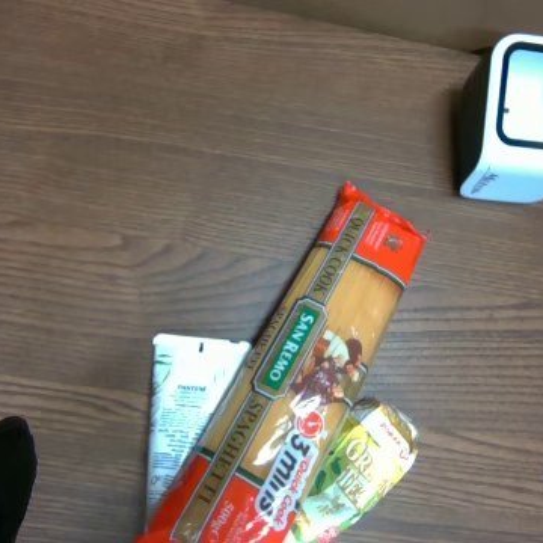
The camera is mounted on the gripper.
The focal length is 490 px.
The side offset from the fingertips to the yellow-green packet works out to 6.0 cm right.
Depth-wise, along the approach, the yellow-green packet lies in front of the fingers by 17.8 cm.
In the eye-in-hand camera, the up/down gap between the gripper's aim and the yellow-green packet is 19.4 cm down.
